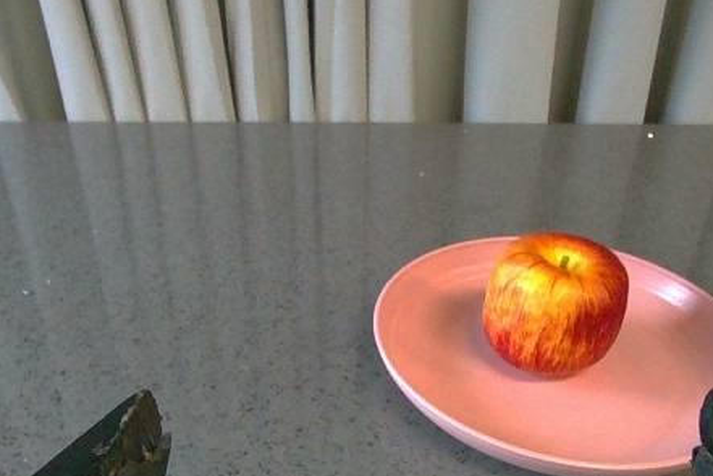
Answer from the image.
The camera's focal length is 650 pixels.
1. If the plate seen at column 616, row 420 were pushed directly toward the centre of the photo, which way would it move in the image, right or left?
Left
2. If the camera panned right, would the plate seen at column 616, row 420's distance from the centre of the view grow?
No
